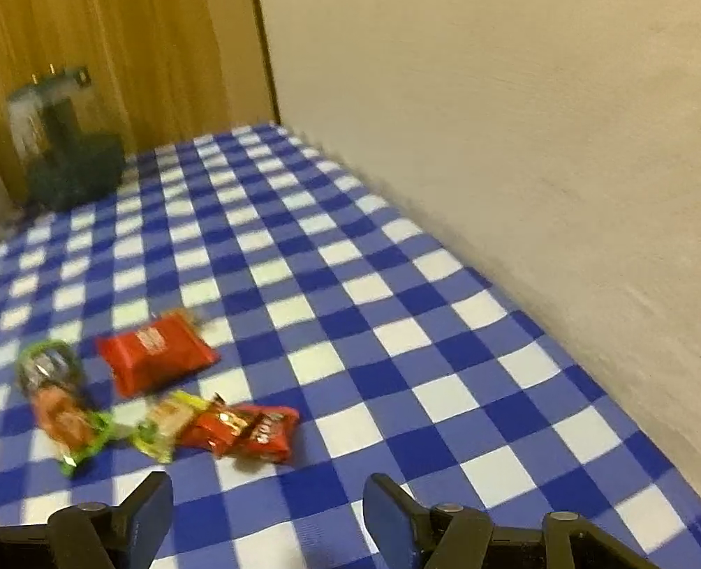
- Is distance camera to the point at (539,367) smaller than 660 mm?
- Yes.
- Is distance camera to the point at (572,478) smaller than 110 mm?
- No.
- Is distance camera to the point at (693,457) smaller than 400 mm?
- Yes.
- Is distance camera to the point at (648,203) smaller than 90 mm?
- No.
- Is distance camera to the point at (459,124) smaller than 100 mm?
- No.
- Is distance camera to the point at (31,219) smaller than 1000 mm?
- Yes.
